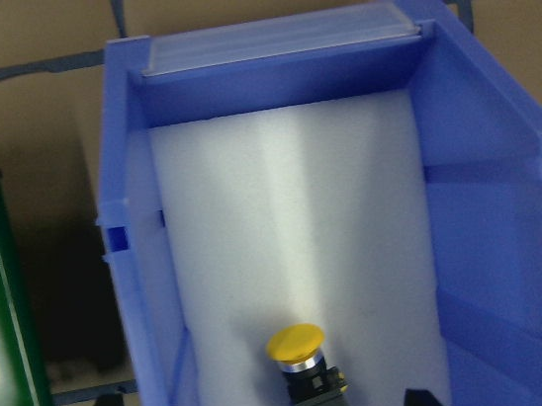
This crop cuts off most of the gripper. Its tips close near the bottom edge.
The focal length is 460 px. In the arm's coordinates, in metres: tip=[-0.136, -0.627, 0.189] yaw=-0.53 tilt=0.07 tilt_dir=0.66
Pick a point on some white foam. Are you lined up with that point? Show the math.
White foam: pixel (297, 212)
Where the gripper would land: (240, 312)
Error right in the picture ≈ 0.039 m
Error up in the picture ≈ 0.066 m
Picture right, in the arm's axes = (cos(yaw), sin(yaw)) = (cos(-0.53), sin(-0.53)) = (0.863, -0.506)
Picture up, in the arm's axes = (-sin(yaw), cos(yaw)) = (0.506, 0.863)
Move = error right × picture right + error up × picture up = 0.039 × (0.863, -0.506) + 0.066 × (0.506, 0.863) = (0.067, 0.037) m
New position = tip + move = (-0.136, -0.627) + (0.067, 0.037) = (-0.069, -0.590) m
Length of the move = √(0.067² + 0.037²) = 0.077 m
Lined up (within 0.02 m)? 0.077 ≥ 0.02, so no
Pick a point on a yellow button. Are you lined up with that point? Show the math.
Yellow button: pixel (295, 343)
Where the gripper would land: (240, 312)
Error right in the picture ≈ 0.032 m
Error up in the picture ≈ -0.016 m
Picture right, in the arm's axes = (cos(yaw), sin(yaw)) = (cos(-0.53), sin(-0.53)) = (0.863, -0.506)
Picture up, in the arm's axes = (-sin(yaw), cos(yaw)) = (0.506, 0.863)
Move = error right × picture right + error up × picture up = 0.032 × (0.863, -0.506) + (-0.016) × (0.506, 0.863) = (0.020, -0.030) m
New position = tip + move = (-0.136, -0.627) + (0.020, -0.030) = (-0.116, -0.657) m
Length of the move = √(0.020² + (-0.030)²) = 0.036 m
Lined up (within 0.02 m)? 0.036 ≥ 0.02, so no
